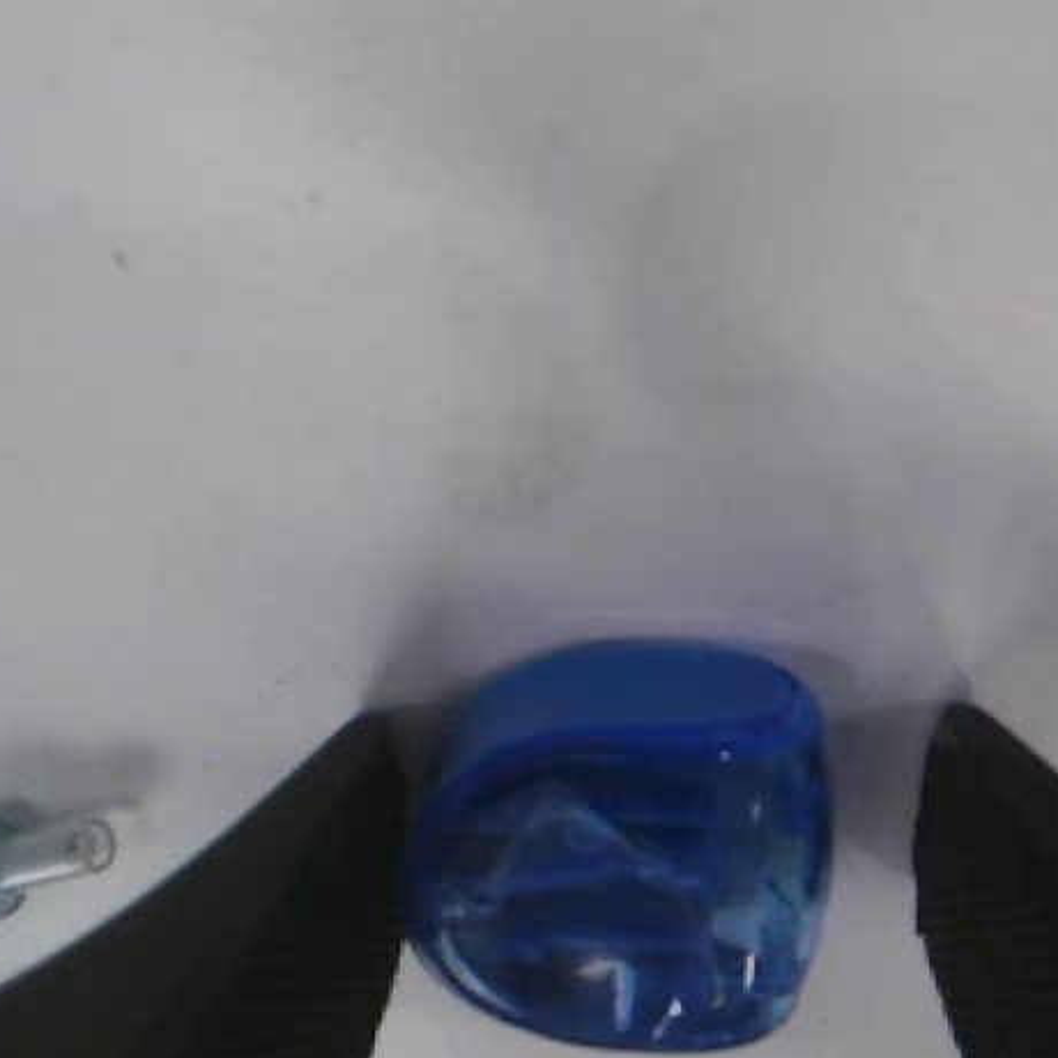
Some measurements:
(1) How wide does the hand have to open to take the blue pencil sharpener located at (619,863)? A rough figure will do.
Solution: About 39 millimeters.
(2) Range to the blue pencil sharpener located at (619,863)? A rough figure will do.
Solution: Maybe 101 millimeters.
